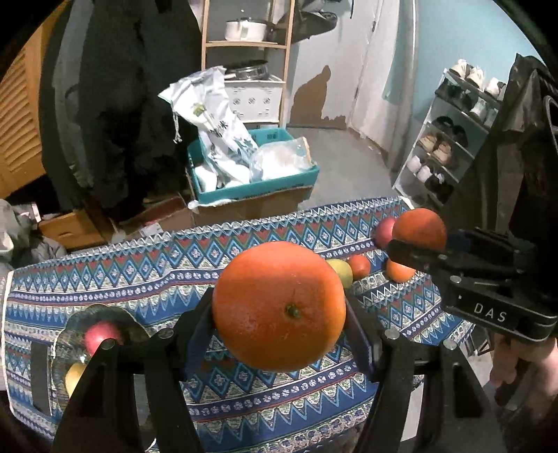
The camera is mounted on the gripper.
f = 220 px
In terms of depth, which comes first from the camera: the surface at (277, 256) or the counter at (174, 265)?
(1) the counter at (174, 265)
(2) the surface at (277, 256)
(2)
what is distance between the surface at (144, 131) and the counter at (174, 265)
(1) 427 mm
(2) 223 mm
(1)
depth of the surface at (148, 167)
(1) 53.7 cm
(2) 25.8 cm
(1)
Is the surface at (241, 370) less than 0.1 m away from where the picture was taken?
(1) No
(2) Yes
(1)
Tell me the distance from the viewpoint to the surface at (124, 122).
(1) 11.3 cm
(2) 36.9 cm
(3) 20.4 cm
(2)
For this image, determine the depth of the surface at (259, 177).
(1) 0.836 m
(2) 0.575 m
(2)
